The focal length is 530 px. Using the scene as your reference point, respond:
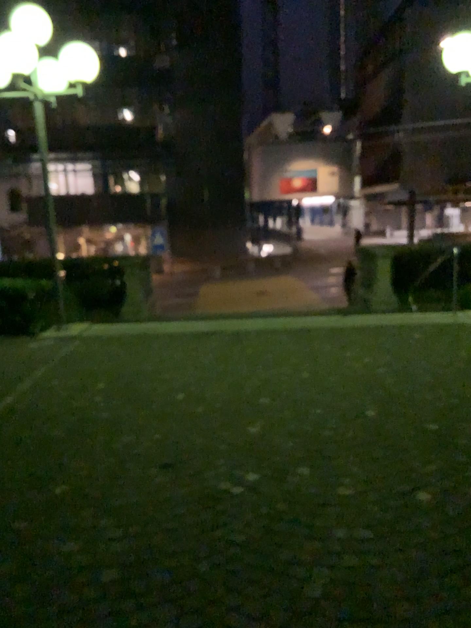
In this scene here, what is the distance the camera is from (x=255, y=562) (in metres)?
2.38

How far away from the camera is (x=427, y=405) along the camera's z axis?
4.20 metres

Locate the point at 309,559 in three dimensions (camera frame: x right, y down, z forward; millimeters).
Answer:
(335, 1131, 2389)

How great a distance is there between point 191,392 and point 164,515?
6.53 ft

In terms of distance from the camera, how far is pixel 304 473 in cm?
318

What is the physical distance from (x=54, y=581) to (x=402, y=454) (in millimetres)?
2159

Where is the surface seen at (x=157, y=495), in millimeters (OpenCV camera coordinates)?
(-434, 1057, 2986)

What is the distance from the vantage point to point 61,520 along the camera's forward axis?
2783 millimetres

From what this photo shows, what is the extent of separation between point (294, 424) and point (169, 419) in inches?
38.0

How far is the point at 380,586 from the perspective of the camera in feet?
7.23

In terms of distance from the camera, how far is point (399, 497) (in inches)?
113

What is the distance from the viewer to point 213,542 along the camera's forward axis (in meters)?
2.54

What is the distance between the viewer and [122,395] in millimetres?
4719

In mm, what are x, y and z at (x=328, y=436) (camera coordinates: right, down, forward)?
(654, 899, 3697)

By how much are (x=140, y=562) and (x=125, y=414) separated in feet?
6.24

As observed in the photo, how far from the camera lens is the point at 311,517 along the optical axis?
8.90ft
